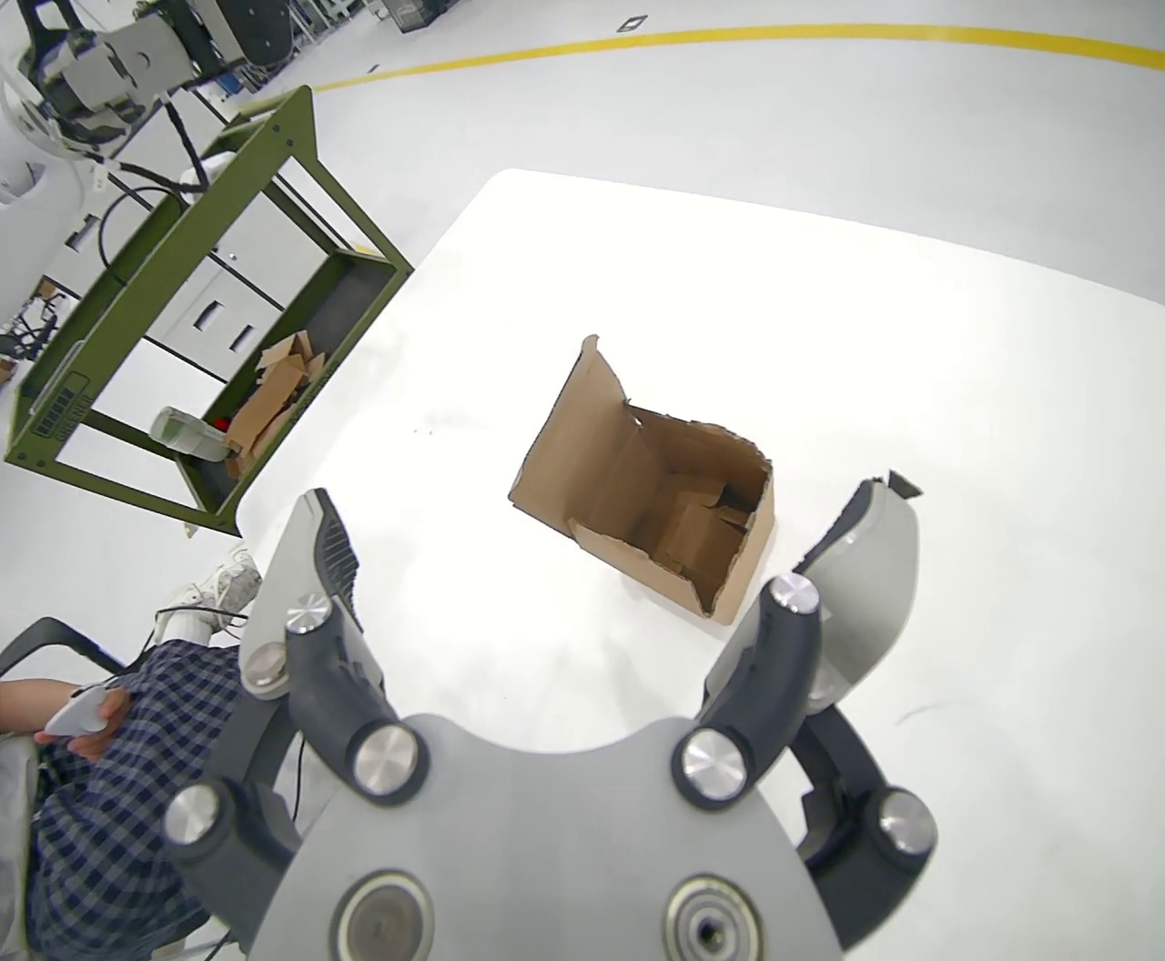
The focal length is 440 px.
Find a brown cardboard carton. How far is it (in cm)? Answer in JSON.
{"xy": [673, 501], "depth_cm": 30.6}
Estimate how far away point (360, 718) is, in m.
0.066
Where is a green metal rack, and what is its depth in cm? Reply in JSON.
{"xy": [346, 295], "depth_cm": 105.0}
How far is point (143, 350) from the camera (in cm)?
250.9
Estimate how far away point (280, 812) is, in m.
0.071
